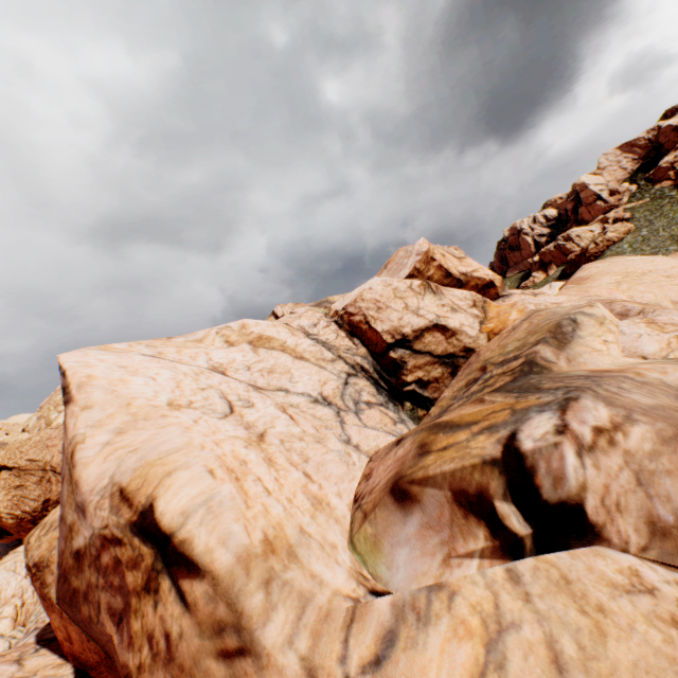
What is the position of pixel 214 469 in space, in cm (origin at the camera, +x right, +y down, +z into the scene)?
(-265, 279, 722)

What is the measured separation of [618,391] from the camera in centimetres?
665

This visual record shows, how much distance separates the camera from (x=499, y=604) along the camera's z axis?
16.1 feet

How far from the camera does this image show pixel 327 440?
1200cm

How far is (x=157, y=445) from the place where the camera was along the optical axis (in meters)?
7.73

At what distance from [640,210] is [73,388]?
82.6 meters

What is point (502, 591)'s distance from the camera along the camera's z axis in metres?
5.09

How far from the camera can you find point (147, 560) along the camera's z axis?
19.7 ft

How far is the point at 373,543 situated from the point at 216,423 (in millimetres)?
5521

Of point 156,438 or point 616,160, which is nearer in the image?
point 156,438

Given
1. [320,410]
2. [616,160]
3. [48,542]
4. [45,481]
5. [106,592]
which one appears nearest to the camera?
[106,592]

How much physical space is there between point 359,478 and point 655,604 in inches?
272

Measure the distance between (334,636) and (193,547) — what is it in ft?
8.54

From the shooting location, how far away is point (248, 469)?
795 cm

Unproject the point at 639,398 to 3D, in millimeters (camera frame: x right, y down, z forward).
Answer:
(5731, 1142, 6469)

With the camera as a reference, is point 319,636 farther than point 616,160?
No

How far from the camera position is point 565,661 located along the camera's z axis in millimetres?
4293

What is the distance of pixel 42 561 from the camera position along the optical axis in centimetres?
1504

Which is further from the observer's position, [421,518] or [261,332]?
[261,332]

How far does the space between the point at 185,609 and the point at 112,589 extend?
2139 mm

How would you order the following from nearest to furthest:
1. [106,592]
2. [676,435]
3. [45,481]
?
[676,435], [106,592], [45,481]

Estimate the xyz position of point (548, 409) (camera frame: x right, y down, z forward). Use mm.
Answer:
(3992, 1344, 6469)

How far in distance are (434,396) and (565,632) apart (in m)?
13.0
